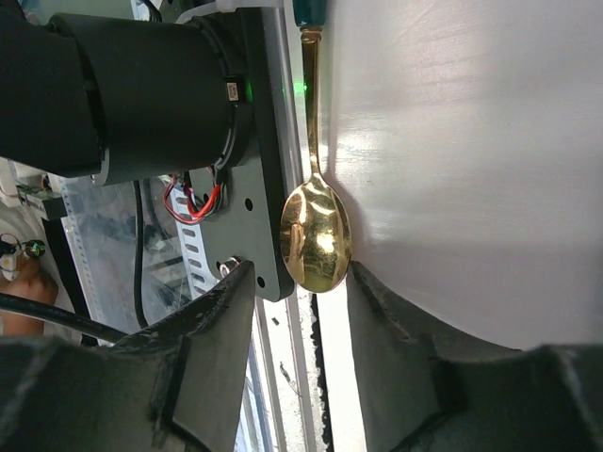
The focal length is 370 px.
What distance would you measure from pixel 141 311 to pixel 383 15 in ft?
0.838

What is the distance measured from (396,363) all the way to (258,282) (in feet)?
0.424

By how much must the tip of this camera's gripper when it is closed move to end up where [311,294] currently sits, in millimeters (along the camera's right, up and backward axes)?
(5, -16, -27)

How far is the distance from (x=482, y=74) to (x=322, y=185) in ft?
0.226

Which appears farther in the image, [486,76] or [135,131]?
[135,131]

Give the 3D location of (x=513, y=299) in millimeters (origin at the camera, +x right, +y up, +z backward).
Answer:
(62, -22, -108)

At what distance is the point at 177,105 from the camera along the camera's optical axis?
0.133m

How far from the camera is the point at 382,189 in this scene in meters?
0.131

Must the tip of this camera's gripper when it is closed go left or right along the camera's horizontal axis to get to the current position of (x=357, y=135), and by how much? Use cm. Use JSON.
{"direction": "right", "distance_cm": 2.1}

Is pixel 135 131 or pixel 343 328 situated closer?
pixel 135 131

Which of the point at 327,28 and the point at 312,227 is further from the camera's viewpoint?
the point at 312,227

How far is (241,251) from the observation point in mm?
191

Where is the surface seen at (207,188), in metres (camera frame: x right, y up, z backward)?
(-0.051, 0.019, -0.194)

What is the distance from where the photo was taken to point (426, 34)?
106mm

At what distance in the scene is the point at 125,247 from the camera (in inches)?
14.84

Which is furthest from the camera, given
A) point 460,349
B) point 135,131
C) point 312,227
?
point 312,227

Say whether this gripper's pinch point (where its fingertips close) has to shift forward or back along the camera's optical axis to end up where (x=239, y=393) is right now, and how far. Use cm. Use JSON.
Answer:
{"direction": "back", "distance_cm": 4.8}

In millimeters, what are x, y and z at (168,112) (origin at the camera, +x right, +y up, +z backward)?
(-49, 41, -131)

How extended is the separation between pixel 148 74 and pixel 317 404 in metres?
0.176

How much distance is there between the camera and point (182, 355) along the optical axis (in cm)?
6.1

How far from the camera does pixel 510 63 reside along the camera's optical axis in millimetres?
93

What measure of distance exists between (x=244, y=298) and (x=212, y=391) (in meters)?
0.038

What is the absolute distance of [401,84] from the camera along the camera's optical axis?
0.115 meters

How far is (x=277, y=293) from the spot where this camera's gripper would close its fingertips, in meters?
0.035

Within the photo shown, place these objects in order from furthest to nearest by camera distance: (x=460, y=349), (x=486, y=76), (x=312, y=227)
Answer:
(x=312, y=227)
(x=486, y=76)
(x=460, y=349)

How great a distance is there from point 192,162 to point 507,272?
0.399 ft

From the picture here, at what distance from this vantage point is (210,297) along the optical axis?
10.2 cm
